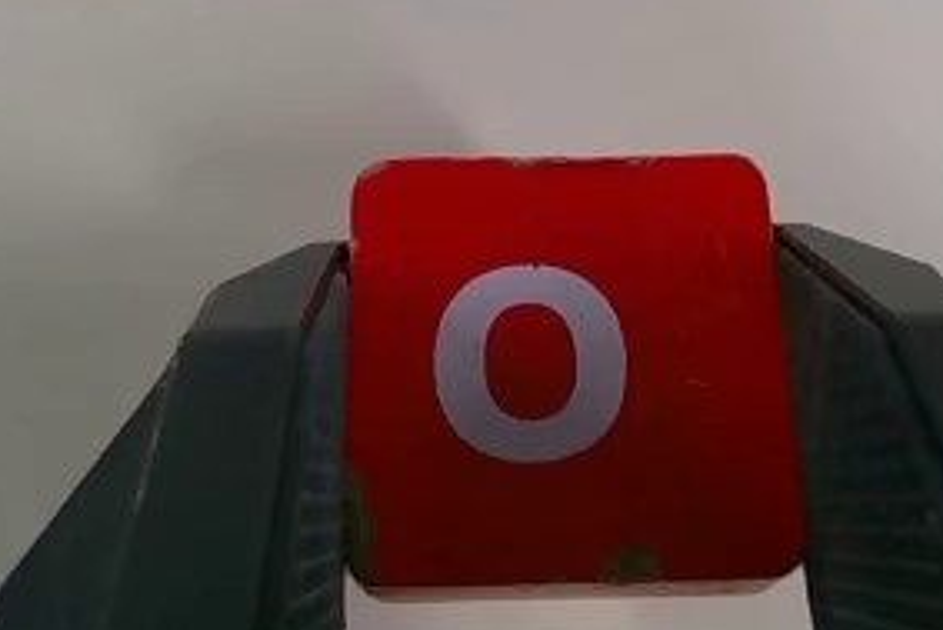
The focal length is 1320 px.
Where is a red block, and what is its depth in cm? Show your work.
Pixel: (568, 345)
Edge pixels: (566, 163), (579, 586)
Size in pixels = √((579 - 566)² + (586 - 163)²) = 423 px
Real size ≈ 3.1 cm
Depth = focal length × real size / size in pixels = 1320 × 3.1 / 423 = 9.7 cm
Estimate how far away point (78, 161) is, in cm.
13.3
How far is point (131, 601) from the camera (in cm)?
6.2
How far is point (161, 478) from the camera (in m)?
0.068
